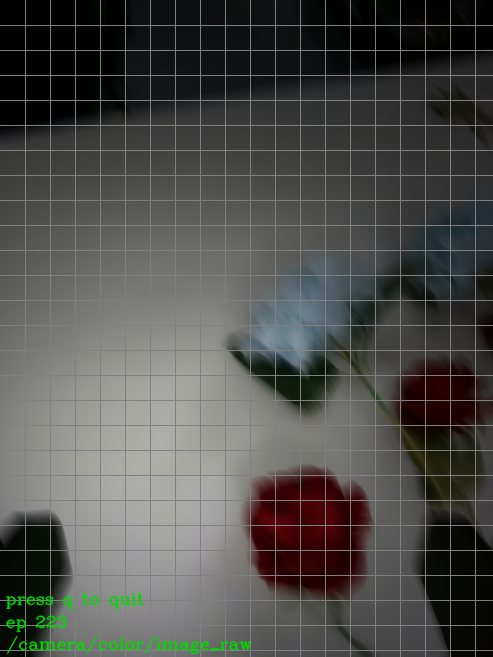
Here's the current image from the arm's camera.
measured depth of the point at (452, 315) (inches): 19.2
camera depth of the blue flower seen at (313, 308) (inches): 12.0
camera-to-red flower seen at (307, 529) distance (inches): 10.8
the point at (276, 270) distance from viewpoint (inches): 16.2
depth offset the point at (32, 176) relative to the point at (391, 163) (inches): -7.8
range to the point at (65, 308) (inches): 12.6
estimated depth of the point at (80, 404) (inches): 11.8
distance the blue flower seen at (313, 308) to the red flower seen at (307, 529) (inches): 6.1
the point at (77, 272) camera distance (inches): 13.1
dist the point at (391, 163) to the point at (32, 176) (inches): 17.4
